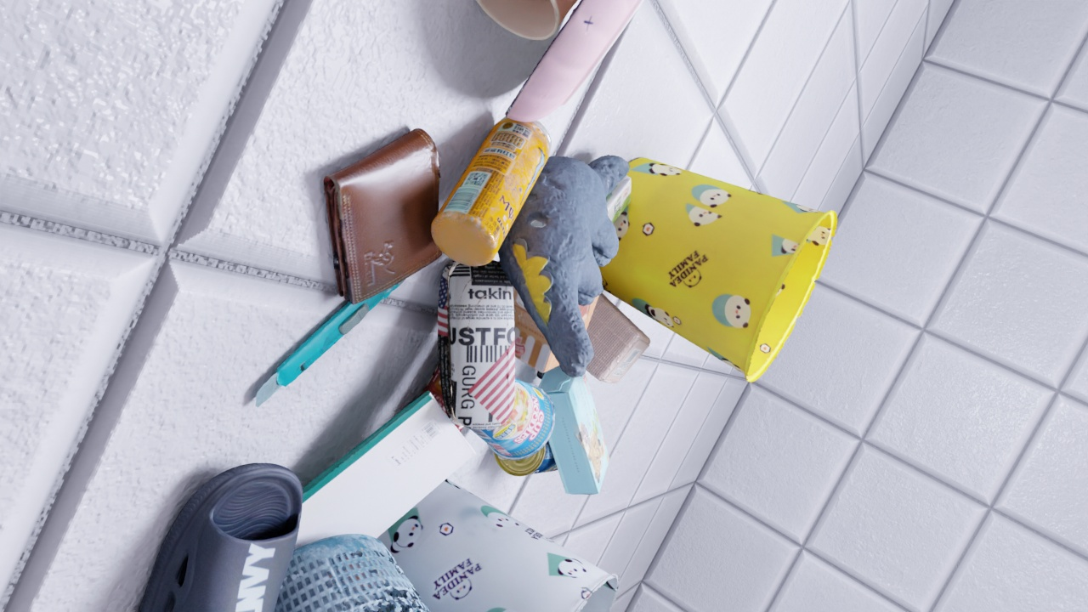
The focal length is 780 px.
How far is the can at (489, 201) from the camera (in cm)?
67.1
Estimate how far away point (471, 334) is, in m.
0.72
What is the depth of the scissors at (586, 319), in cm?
109.5
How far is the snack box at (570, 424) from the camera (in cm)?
104.9
